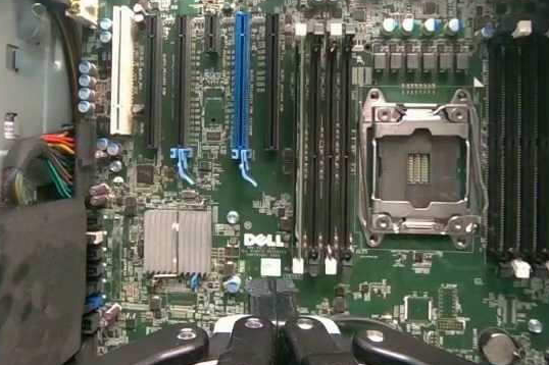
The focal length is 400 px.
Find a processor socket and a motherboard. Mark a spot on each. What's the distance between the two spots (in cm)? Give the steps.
Processor socket: pixel (420, 158), depth ≈ 26.3 cm
Motherboard: pixel (202, 317), depth ≈ 27.6 cm
Difference in the image plane ≈ 18.2 cm
Depth difference = 27.6 − 26.3 = 1.3 cm
Total distance = √(difference in the image plane² + depth difference²) = √(18.2² + 1.3²) = 18.2 cm
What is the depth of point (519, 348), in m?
0.255
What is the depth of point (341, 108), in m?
0.268
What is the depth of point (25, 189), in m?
0.217
